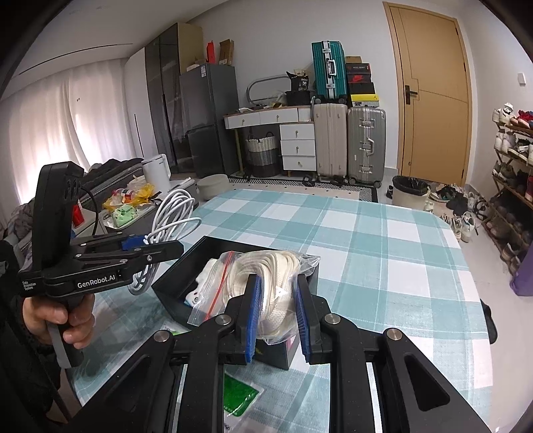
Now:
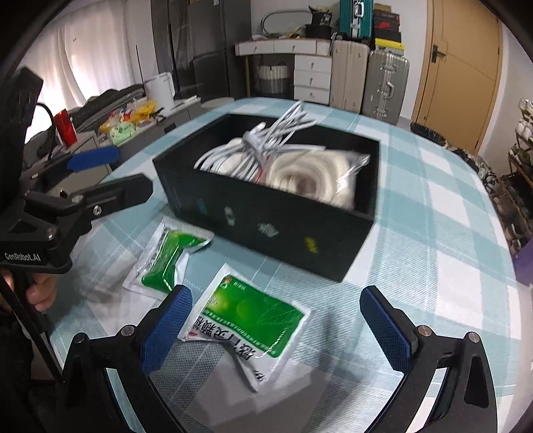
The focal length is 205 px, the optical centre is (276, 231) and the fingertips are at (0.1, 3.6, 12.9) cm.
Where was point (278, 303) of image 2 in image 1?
[241, 384]
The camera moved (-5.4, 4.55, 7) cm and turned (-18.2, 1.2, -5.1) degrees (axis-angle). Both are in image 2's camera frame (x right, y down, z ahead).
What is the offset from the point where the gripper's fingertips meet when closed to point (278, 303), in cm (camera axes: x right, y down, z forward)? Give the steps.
Match in image 1: (241, 384)
Lens distortion: too large to triangulate
Depth ≈ 13.6 cm
Right of the camera ≈ 0.1 cm
Down from the camera ≈ 5.0 cm
Offset = (right, down, depth) − fingertips = (0.1, 5.0, 13.6) − (0.1, 3.6, 12.9) = (0.0, 1.4, 0.7) cm
If I closed now, would that point be between the fingertips? maybe
